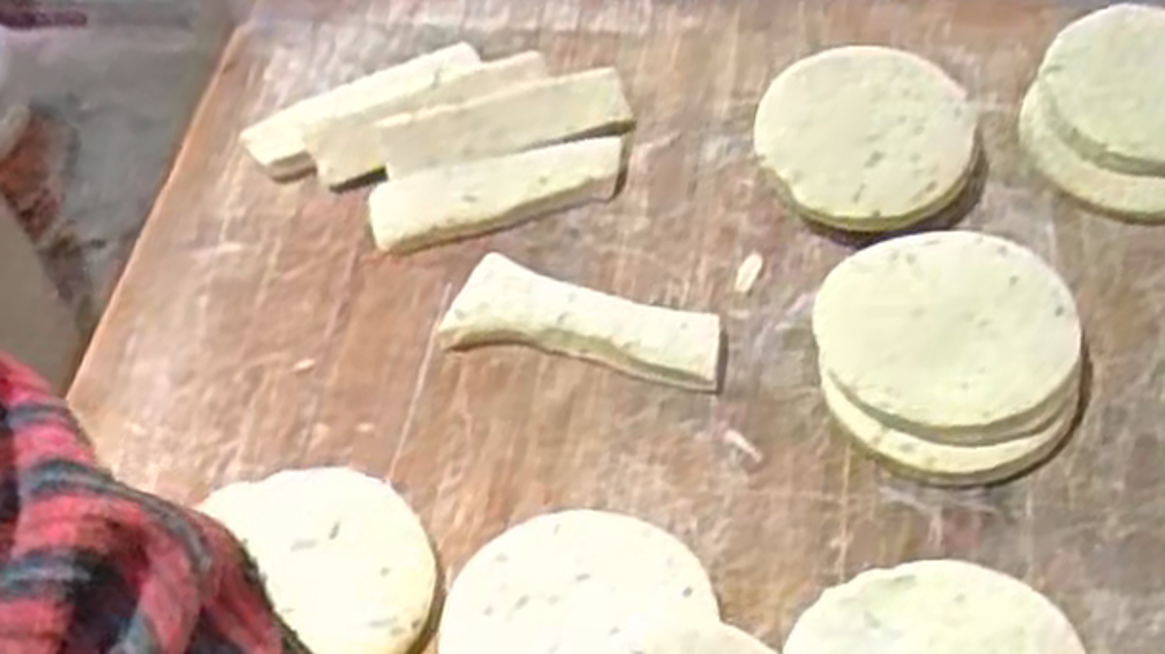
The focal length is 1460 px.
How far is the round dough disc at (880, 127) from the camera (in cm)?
50.4
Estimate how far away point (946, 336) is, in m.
0.446
